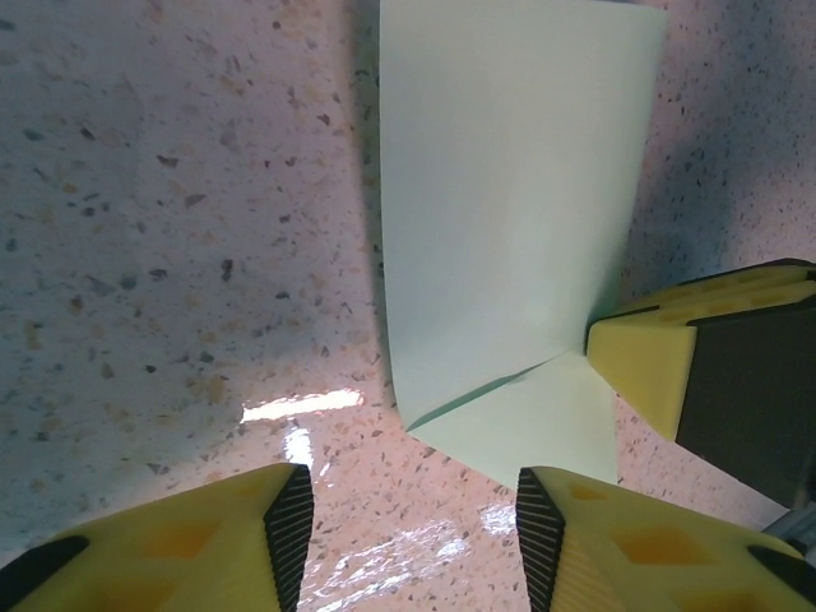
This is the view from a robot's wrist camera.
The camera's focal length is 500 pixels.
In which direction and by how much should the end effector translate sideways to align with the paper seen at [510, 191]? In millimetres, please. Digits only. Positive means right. 25
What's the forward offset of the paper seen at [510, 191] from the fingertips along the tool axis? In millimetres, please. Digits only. 66
